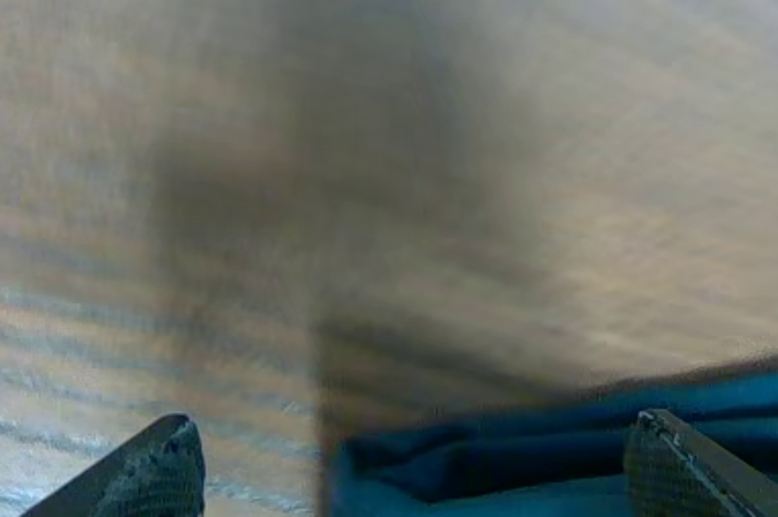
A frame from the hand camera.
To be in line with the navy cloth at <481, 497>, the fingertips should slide 1.9 cm to the right.
